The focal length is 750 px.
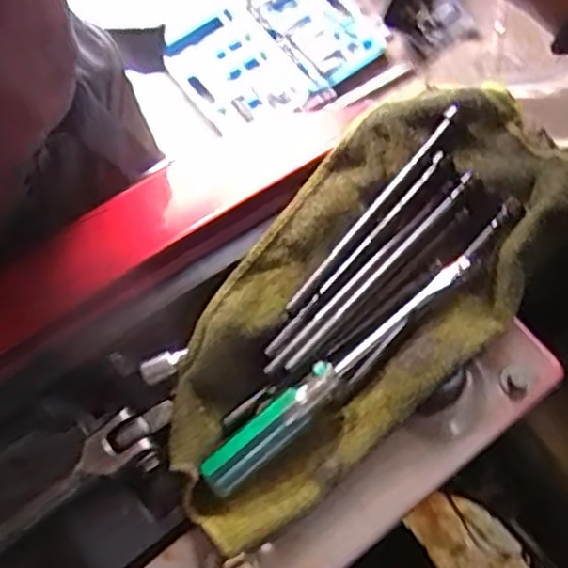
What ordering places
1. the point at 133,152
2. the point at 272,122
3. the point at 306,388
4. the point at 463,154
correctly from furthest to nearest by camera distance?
the point at 272,122 → the point at 133,152 → the point at 463,154 → the point at 306,388

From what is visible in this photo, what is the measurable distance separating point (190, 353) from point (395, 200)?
0.460 ft

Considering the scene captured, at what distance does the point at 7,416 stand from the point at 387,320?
0.23 m

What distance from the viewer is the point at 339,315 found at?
1.337 ft

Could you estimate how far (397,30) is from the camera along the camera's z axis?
157.4 cm

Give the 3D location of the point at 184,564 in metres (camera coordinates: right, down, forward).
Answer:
(-0.053, 0.148, 0.382)

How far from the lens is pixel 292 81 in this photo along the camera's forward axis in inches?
60.73

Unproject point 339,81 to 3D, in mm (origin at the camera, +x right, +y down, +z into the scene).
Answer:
(113, -406, 1561)

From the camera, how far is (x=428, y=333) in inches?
15.85

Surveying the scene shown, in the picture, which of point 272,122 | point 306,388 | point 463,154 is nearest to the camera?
point 306,388

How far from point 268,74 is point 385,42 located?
24.6 cm

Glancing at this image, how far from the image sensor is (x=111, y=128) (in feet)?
1.90

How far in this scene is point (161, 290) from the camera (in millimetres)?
437

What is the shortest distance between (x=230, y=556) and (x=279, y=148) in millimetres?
1216

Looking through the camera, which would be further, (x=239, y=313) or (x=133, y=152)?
(x=133, y=152)

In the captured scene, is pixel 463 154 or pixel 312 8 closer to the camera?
pixel 463 154

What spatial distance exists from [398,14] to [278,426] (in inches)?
53.79

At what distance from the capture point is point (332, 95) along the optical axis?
1.53m

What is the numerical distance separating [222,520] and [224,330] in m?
0.10

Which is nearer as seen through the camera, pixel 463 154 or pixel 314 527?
pixel 314 527

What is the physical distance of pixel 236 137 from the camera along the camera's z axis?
1.51 meters

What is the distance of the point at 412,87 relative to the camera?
154.0 centimetres

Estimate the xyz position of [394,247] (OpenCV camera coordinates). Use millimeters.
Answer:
(61, -19, 418)
